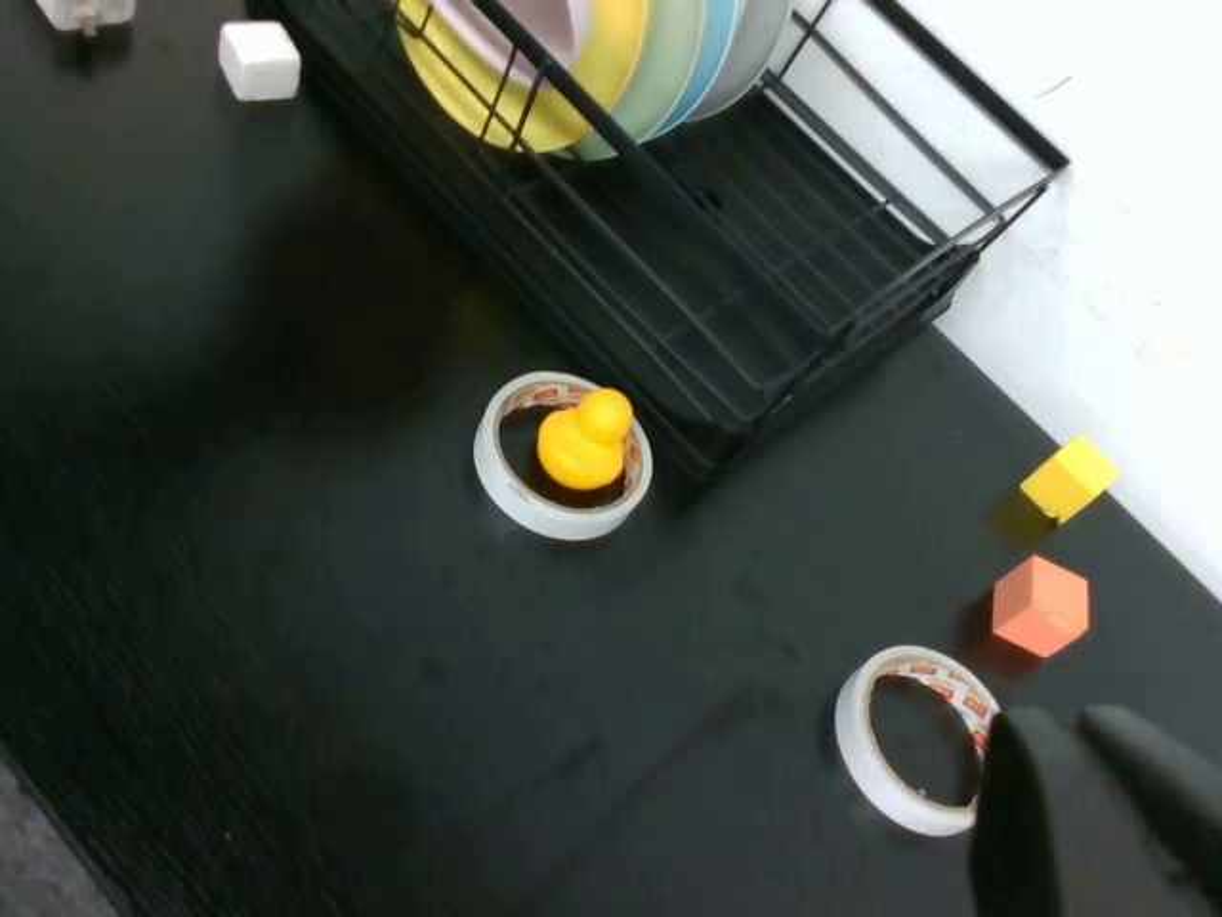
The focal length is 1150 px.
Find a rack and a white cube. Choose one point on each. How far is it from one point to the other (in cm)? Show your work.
Rack: pixel (732, 256), depth ≈ 54.8 cm
White cube: pixel (260, 62), depth ≈ 64.9 cm
Offset across the image ≈ 28.2 cm
Depth offset = 64.9 - 54.8 = 10.1 cm
Straight-line distance = √(offset across the image² + depth offset²) = √(28.2² + 10.1²) = 30.0 cm
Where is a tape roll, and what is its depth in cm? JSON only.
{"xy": [936, 820], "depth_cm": 56.0}
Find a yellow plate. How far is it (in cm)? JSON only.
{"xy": [604, 67], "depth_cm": 63.9}
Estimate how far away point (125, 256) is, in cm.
57.0
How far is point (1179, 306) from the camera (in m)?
0.72
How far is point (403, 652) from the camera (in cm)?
51.4
